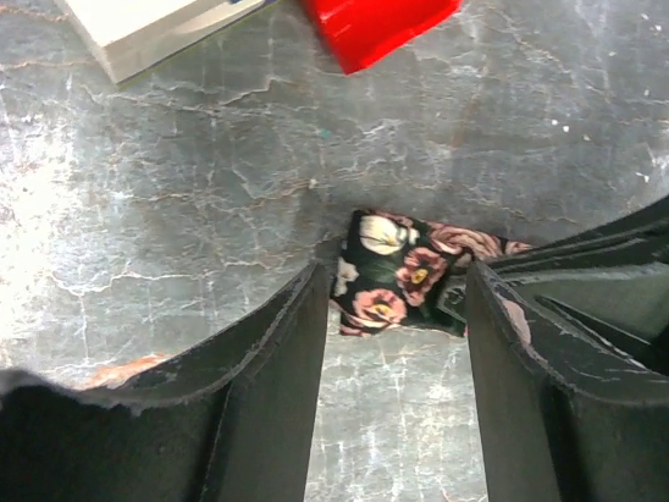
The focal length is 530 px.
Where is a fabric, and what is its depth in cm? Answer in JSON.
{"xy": [402, 254], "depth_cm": 18.0}
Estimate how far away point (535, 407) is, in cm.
6.7
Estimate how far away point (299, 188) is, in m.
0.19
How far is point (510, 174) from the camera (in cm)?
23.1
